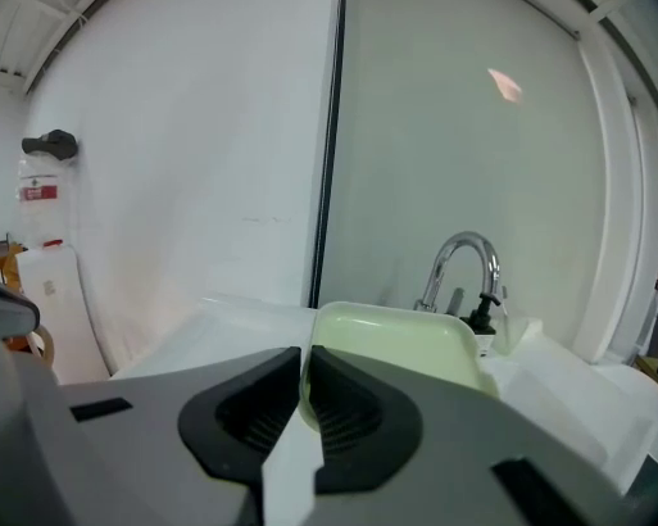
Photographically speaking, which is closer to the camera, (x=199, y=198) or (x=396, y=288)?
(x=199, y=198)

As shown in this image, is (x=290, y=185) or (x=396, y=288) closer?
(x=290, y=185)

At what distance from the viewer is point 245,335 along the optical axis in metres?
0.39

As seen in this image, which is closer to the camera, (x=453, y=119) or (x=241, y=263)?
(x=241, y=263)

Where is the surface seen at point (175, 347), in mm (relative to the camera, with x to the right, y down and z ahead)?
(-292, 167, 292)

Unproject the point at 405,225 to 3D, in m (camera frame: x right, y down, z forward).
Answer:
(0.223, -0.107, 0.538)

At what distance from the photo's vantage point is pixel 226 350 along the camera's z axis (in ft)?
1.09

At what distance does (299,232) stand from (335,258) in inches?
7.36

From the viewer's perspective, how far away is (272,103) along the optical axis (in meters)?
0.34

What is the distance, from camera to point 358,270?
569 millimetres

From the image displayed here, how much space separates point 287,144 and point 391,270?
0.44 m

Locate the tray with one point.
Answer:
(402, 343)

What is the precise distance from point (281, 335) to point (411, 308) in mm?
411

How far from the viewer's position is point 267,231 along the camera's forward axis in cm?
40.4

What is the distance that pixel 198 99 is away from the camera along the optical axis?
0.33 m

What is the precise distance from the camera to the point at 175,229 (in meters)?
0.41

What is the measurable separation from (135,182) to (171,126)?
0.20 m

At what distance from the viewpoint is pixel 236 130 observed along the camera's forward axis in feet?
1.17
